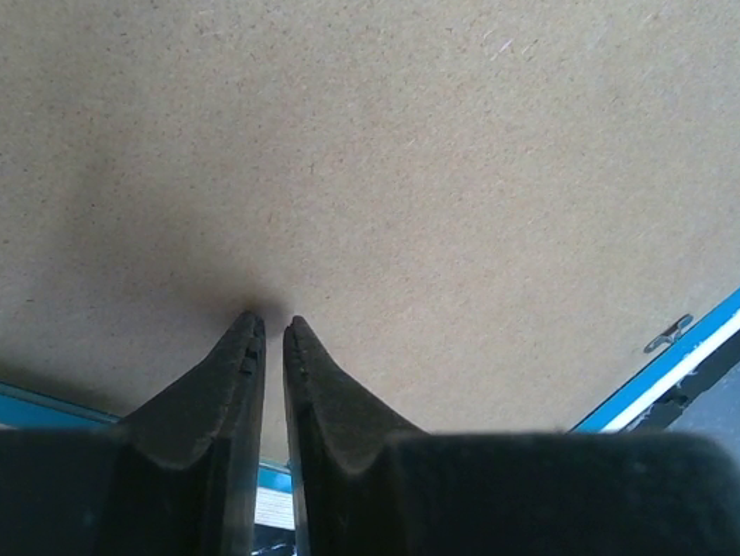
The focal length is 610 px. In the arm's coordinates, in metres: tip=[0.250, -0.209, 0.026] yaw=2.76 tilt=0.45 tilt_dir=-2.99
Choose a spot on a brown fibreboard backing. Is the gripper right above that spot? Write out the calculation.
Brown fibreboard backing: at (463, 131)
Spot straight below the gripper: (268, 317)
Error right in the image ≈ 0.048 m
Error up in the image ≈ 0.042 m
Image right, in the arm's axes = (cos(yaw), sin(yaw)) = (cos(2.76), sin(2.76)) = (-0.928, 0.372)
Image up, in the arm's axes = (-sin(yaw), cos(yaw)) = (-0.372, -0.928)
Move = error right × image right + error up × image up = 0.048 × (-0.928, 0.372) + 0.042 × (-0.372, -0.928) = (-0.060, -0.021) m
Goal = tip + move = (0.250, -0.209) + (-0.060, -0.021) = (0.190, -0.230) m
Length of the move = √((-0.060)² + (-0.021)²) = 0.064 m
Lined up (within 0.02 m)? 0.064 ≥ 0.02, so no
